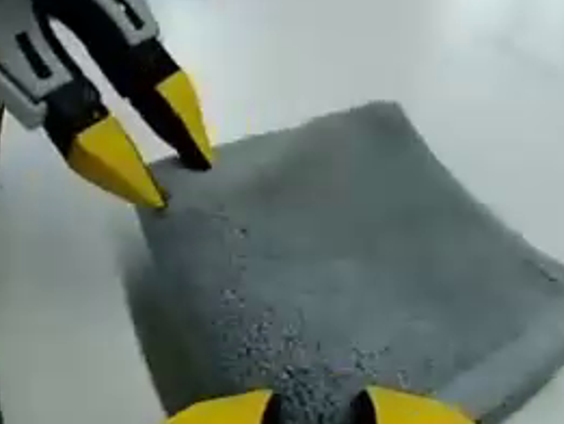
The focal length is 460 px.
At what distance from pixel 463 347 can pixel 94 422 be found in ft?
0.48

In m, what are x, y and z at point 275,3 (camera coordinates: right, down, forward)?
(-0.011, -0.291, 0.595)

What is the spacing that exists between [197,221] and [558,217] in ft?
0.73

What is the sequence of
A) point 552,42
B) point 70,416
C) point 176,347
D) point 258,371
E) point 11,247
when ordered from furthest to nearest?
point 552,42 > point 11,247 > point 176,347 > point 70,416 > point 258,371

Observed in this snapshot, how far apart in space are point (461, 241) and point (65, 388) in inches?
7.15

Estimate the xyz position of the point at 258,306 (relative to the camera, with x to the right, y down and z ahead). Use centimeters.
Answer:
(-0.8, 3.2, 15.3)

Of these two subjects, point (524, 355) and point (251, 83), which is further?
point (251, 83)

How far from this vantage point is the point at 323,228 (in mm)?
184

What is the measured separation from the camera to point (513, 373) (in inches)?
5.21

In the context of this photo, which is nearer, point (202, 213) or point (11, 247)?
point (202, 213)

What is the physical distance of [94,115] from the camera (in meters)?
0.18

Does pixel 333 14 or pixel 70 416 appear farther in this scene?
pixel 333 14

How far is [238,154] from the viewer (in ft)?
0.74

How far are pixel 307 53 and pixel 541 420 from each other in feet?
1.29

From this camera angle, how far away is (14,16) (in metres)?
0.16

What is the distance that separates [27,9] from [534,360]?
24.9 cm

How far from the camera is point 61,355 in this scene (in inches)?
7.41

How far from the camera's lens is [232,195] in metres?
0.20

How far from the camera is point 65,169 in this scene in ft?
0.98

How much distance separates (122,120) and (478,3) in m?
0.62

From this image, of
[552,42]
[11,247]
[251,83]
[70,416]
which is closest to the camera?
[70,416]

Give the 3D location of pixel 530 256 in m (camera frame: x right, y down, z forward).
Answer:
(0.105, 0.020, 0.174)

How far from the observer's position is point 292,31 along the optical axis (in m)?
0.50
